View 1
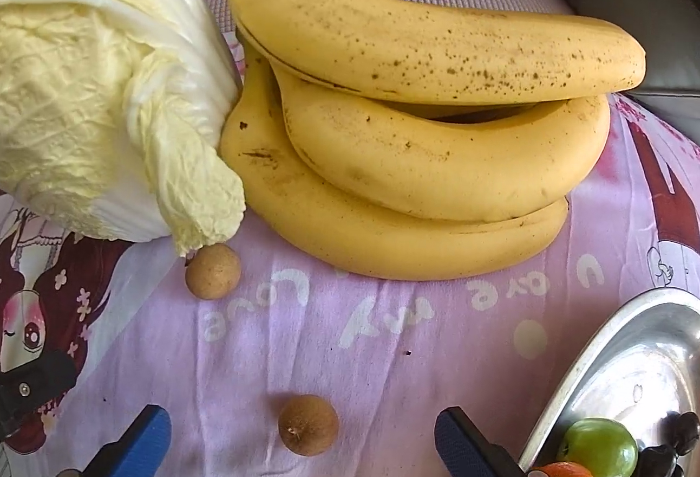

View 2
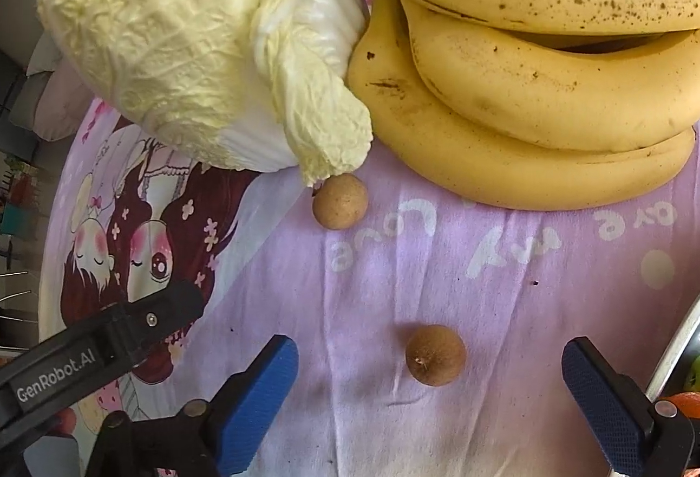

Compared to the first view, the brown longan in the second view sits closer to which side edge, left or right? Right.
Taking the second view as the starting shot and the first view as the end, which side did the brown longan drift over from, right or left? Right.
